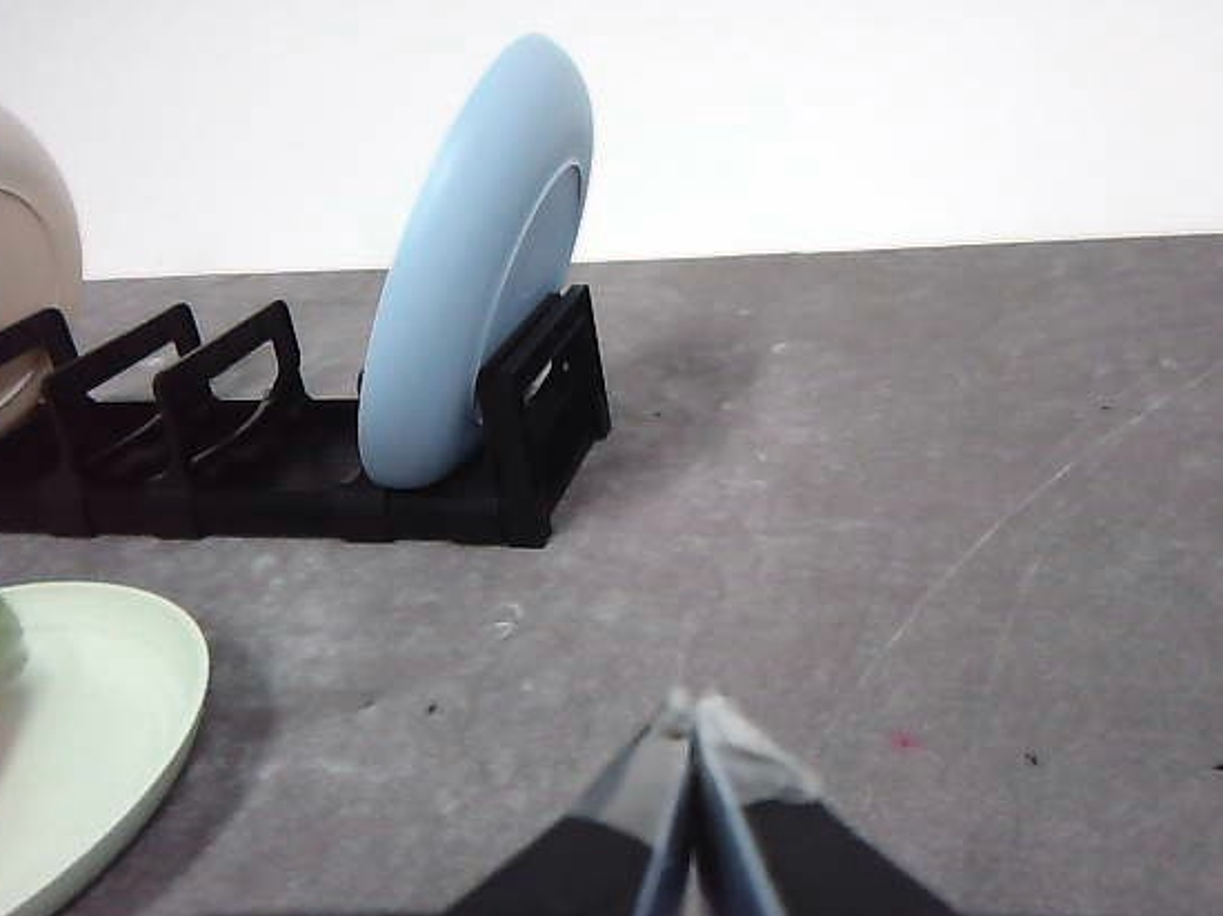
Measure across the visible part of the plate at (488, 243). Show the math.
Real span ≈ 18.0 cm
Edges: (389, 486), (566, 56)
Span in pixels = √((566 - 389)² + (486 - 56)²) = 465 px
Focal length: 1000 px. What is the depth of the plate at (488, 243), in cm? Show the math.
Depth = focal length × real span / span in pixels = 1000 × 18.0 / 465 = 38.7 cm
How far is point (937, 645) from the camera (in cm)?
34.9
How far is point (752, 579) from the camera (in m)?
0.40
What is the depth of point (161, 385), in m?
0.43
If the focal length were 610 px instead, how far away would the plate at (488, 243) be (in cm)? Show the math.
Depth = focal length × real span / span in pixels = 610 × 18.0 / 465 = 23.6 cm
